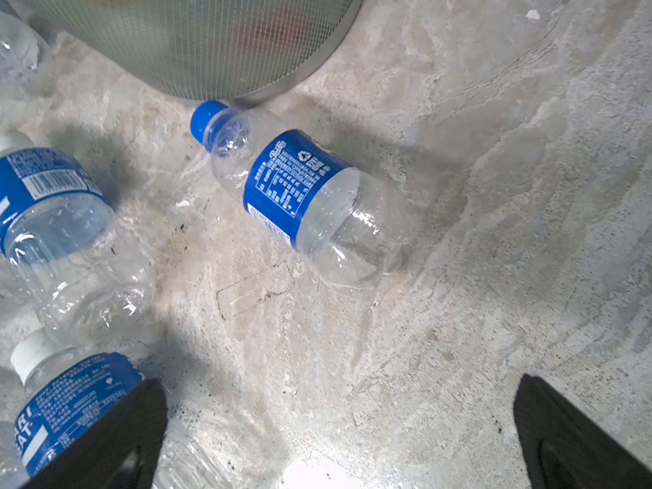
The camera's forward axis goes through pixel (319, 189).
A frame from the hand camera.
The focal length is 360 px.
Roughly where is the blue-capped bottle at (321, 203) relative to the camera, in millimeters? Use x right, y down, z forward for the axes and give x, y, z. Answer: (-7, 6, 183)
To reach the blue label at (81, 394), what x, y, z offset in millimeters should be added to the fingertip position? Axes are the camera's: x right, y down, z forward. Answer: (-133, 50, 96)
